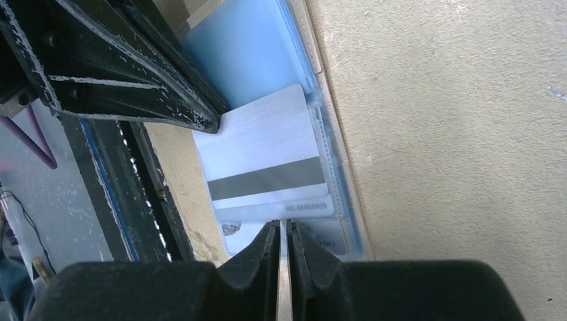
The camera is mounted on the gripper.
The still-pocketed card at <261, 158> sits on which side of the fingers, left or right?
left
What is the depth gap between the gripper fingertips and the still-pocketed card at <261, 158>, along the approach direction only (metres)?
0.028 metres
